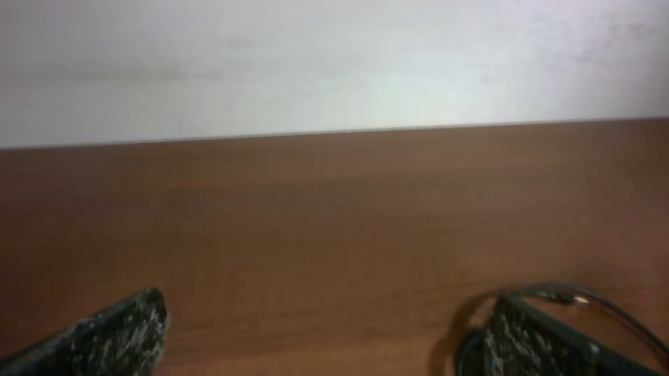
[request] please estimate depth for pixel column 471, row 118
[reply] about 69.1 cm
[request] How far does pixel column 142, row 150 lie from the point of view of this shot?
[reply] about 59.0 cm
[request] What distance is there between pixel column 142, row 150 and pixel column 41, row 134?
[reply] about 17.2 cm
[request] the camera and pixel column 179, row 206 more than 30 cm apart? Answer yes or no.
[reply] yes
[request] Pixel column 209, row 100 or pixel column 228, row 196, farther from camera?
[reply] pixel column 209, row 100
[request] Where along the depth axis is pixel column 41, row 134, counting from the camera?
[reply] about 57.8 cm
[request] Estimate the camera's range to pixel column 258, row 29.
[reply] about 53.1 cm
